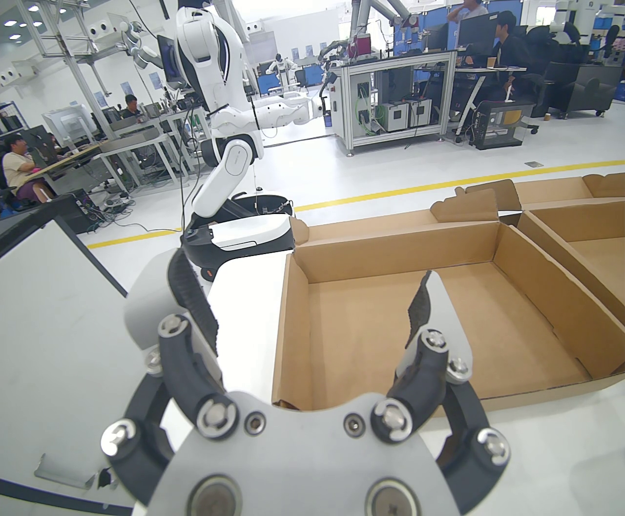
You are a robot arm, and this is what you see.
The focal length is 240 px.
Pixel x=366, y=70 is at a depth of 239.0 centimeters.
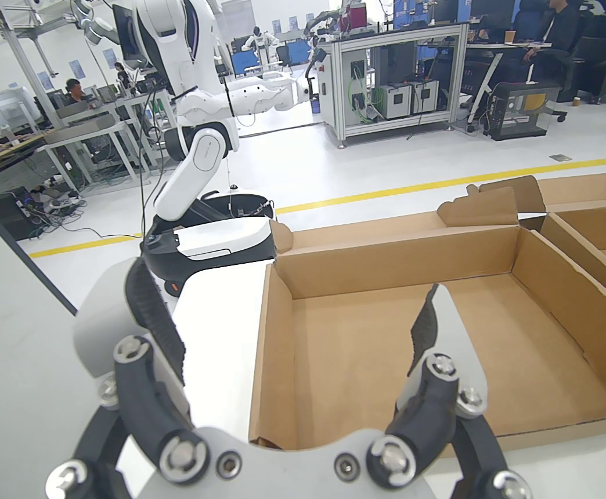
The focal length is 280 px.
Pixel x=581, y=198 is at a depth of 53.6 centimeters.
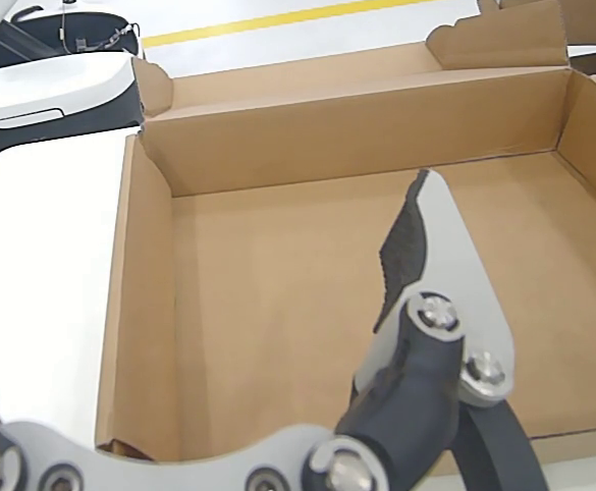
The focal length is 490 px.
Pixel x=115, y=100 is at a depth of 121.0 centimeters.
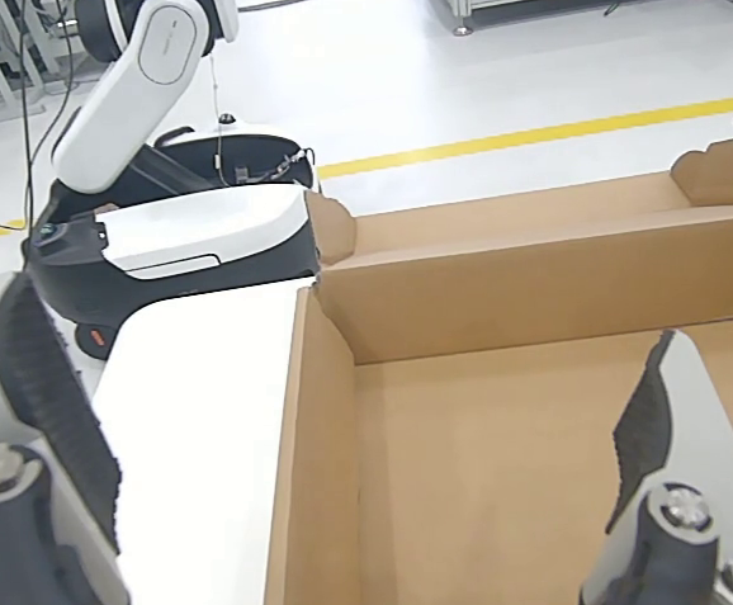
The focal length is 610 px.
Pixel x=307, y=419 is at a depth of 27.8 centimeters.
